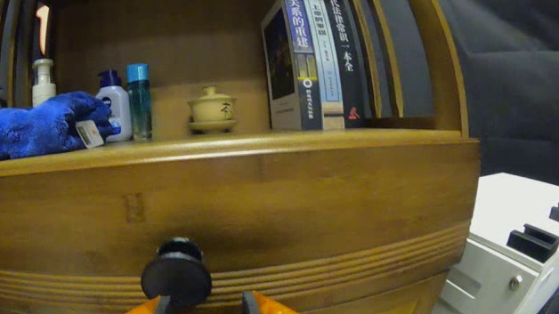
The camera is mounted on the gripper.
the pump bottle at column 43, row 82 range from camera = 363 millimetres.
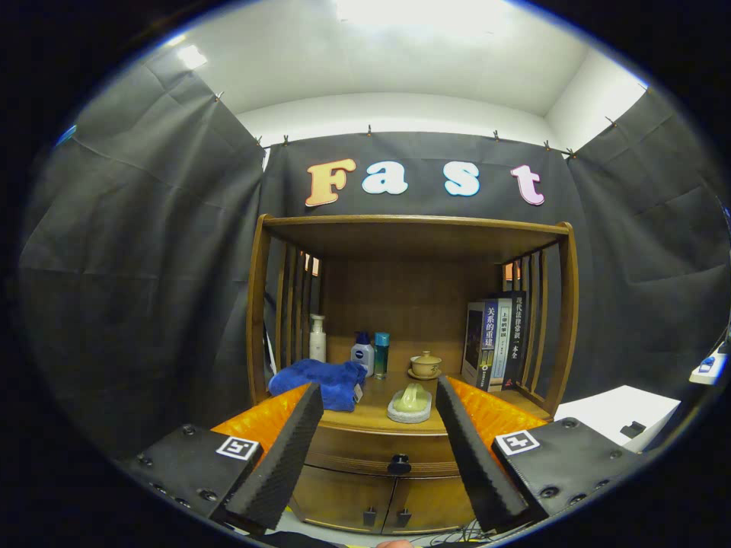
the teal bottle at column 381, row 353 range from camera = 622 millimetres.
